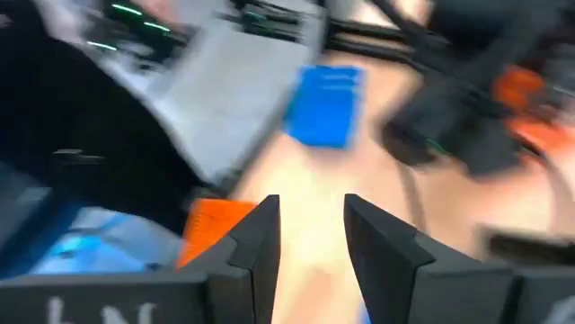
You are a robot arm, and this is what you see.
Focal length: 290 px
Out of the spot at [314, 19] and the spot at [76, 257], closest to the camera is the spot at [314, 19].
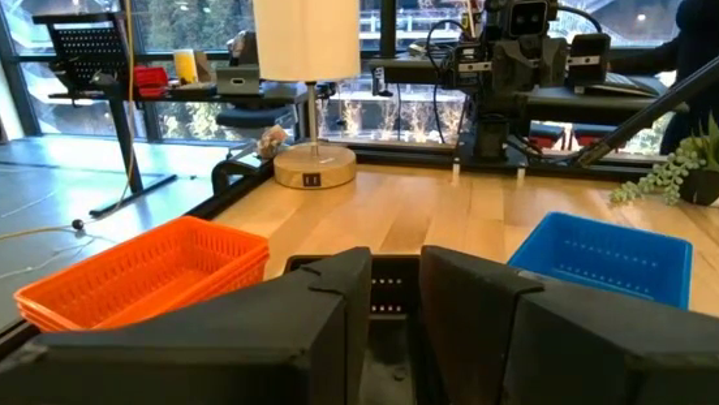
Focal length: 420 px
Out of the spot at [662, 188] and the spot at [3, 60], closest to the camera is the spot at [662, 188].
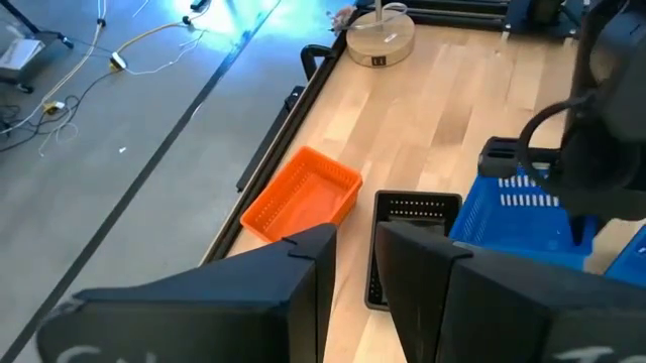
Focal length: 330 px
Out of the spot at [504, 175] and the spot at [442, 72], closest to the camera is the spot at [504, 175].
